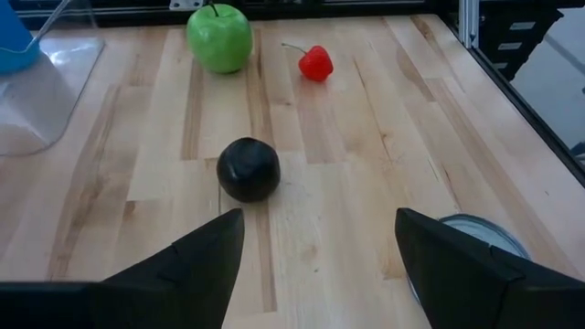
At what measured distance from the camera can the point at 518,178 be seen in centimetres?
30.2

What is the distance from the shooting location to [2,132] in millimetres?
319

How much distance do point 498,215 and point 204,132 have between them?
30.9 cm

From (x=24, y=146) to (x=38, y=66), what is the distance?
147mm

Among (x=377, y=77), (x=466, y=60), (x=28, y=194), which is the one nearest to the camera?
(x=28, y=194)

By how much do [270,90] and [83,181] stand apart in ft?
0.737

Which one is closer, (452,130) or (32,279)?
(32,279)

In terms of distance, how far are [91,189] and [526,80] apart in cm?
231.8

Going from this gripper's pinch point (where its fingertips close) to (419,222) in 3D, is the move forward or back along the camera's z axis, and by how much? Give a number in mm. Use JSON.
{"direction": "back", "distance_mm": 18}

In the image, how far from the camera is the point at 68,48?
0.413 metres

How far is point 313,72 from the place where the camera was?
37.7 centimetres

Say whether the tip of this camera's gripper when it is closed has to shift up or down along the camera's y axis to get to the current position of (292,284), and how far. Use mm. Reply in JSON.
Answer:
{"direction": "down", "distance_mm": 74}

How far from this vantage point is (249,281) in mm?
235

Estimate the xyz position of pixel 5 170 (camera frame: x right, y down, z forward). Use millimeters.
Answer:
(-287, 3, 290)

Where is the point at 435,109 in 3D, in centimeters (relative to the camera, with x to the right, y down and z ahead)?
(17.3, -7.1, 36.2)

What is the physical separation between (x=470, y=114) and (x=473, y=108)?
14mm

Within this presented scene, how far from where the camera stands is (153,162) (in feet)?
0.992

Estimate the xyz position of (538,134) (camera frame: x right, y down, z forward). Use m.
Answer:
(0.283, -0.038, 0.340)

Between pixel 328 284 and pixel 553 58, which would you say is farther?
pixel 553 58

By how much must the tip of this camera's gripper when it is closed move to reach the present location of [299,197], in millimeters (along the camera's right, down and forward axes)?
(-6, 10, 173)

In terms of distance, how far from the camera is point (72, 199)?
0.898ft

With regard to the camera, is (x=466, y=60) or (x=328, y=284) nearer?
(x=328, y=284)

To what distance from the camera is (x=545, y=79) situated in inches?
72.10

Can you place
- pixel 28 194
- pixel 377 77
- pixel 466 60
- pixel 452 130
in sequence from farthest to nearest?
pixel 466 60 → pixel 377 77 → pixel 452 130 → pixel 28 194

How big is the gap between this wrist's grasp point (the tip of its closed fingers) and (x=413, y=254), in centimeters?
3.3

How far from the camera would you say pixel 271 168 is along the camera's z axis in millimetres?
256

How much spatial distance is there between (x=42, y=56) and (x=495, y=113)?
599mm
